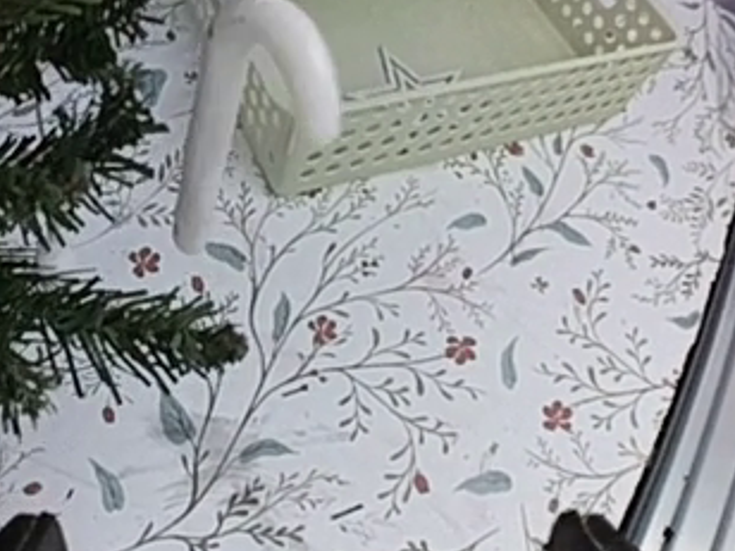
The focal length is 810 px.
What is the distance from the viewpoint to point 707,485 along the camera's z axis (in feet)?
1.381

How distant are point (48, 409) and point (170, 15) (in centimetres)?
26.3

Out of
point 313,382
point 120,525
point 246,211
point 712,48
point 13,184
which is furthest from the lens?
point 712,48

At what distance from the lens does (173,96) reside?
459mm

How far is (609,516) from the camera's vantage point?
0.397 metres

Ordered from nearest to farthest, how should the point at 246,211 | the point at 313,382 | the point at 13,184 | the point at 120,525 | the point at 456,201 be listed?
the point at 13,184 < the point at 120,525 < the point at 313,382 < the point at 246,211 < the point at 456,201

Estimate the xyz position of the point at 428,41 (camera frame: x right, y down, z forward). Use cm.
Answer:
(4.3, -16.0, 54.3)

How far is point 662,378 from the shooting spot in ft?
1.477

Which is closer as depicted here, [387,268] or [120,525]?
[120,525]

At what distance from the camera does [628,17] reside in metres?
0.526

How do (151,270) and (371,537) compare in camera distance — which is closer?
(371,537)

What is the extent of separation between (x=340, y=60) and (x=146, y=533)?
0.316 meters

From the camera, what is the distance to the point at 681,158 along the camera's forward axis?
0.554 meters

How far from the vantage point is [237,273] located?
41.4 cm

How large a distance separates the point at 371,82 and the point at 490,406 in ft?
0.727

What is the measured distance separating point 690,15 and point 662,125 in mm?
169

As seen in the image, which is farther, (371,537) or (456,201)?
(456,201)

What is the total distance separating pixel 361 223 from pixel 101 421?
0.589ft

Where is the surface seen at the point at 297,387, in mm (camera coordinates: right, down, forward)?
(-33, 54, 390)

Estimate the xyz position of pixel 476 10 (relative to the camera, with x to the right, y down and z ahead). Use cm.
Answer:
(8.2, -19.4, 57.7)

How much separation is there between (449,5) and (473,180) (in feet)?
0.527

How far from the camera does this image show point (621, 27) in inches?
21.10

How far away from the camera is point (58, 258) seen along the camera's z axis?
38.6cm
